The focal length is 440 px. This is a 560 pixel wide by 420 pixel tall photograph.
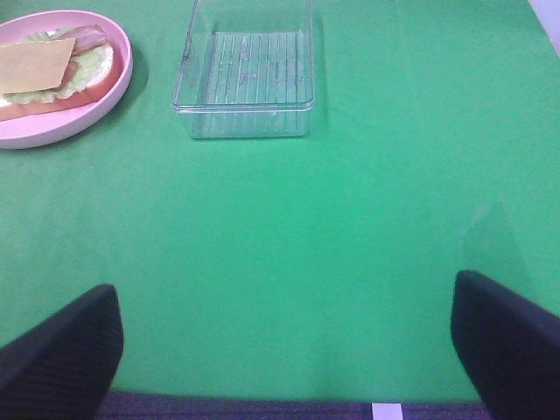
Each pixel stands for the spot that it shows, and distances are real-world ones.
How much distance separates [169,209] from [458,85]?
12.62 inches

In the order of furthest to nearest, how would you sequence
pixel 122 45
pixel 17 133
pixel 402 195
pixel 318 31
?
1. pixel 318 31
2. pixel 122 45
3. pixel 17 133
4. pixel 402 195

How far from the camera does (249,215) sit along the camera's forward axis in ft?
1.256

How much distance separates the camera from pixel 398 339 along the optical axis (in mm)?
318

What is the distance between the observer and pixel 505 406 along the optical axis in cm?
9.8

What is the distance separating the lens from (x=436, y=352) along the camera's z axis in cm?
31.2

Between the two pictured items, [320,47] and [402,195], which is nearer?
[402,195]

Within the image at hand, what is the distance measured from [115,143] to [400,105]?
0.952ft

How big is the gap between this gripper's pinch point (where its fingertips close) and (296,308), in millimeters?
221

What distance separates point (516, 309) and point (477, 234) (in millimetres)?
291

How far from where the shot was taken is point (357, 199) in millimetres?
387

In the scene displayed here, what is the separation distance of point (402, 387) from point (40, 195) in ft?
1.135

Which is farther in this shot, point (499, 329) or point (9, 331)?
point (9, 331)

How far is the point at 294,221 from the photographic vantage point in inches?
14.86

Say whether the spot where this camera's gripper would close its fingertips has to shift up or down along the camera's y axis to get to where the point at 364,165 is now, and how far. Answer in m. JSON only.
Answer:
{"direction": "up", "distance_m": 0.058}

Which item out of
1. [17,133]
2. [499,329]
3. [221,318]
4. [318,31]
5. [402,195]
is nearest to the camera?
[499,329]

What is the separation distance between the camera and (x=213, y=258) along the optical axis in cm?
36.1

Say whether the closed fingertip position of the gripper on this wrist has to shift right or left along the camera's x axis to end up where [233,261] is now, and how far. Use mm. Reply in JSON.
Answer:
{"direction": "left", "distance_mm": 39}

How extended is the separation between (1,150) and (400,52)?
1.416 ft

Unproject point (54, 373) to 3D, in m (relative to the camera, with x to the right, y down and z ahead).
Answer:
(-0.045, 0.035, 0.088)

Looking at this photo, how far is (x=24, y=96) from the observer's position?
17.68 inches

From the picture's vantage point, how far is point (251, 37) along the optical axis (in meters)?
0.524

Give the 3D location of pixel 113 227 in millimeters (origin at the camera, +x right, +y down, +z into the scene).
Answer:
(-145, 28, 383)

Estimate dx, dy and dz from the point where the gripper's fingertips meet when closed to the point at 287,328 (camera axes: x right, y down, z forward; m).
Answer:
(0.005, 0.068, 0.206)

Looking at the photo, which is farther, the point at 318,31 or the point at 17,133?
the point at 318,31

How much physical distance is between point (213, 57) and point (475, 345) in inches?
18.12

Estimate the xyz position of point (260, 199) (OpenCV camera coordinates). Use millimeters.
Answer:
(-18, 5, 392)
